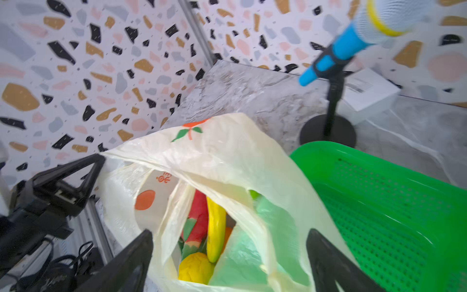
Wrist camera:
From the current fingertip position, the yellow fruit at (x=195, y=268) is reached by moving 2.2 inches left, 8.0 inches down and 3.7 inches forward.
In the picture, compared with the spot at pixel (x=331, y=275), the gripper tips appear higher.
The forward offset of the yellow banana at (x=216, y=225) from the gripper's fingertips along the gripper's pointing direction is 5.1 inches.
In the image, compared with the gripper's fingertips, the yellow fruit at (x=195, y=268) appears lower.
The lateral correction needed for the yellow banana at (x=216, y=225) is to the left.
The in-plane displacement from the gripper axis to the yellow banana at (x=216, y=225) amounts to 0.8 inches left and 6.0 inches down.
